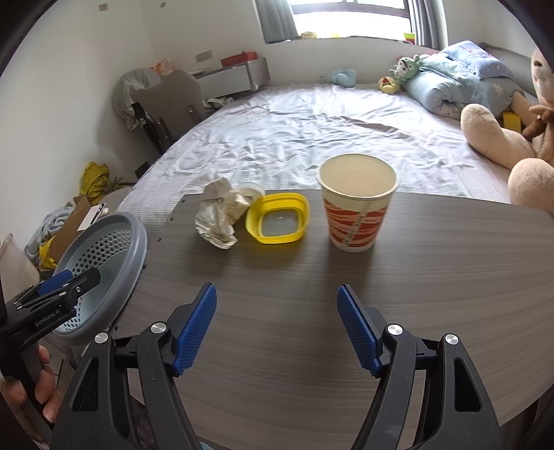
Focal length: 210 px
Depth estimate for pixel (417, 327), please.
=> ~5.6 in
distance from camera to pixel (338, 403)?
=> ~4.6 in
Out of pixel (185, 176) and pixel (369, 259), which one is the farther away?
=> pixel (185, 176)
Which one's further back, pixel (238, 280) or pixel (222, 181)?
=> pixel (222, 181)
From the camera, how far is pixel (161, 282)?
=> ~9.0 in
